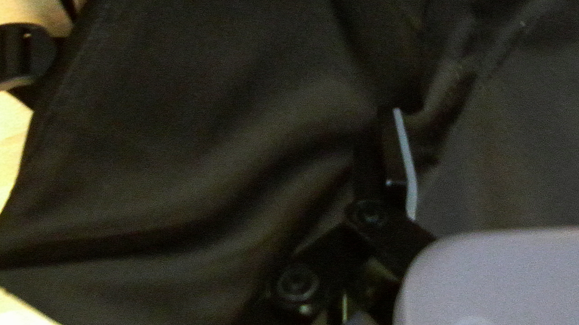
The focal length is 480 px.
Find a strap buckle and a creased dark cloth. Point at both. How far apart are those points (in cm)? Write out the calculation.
Strap buckle: at (23, 57), depth ≈ 26.7 cm
Creased dark cloth: at (215, 65), depth ≈ 29.1 cm
Offset across the image ≈ 10.0 cm
Depth offset = 29.1 − 26.7 = 2.4 cm
Distance = √(offset across the image² + depth offset²) = √(10.0² + 2.4²) = 10.3 cm
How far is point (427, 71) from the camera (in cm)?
31.3
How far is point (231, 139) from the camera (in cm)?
29.4
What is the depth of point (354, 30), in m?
0.306
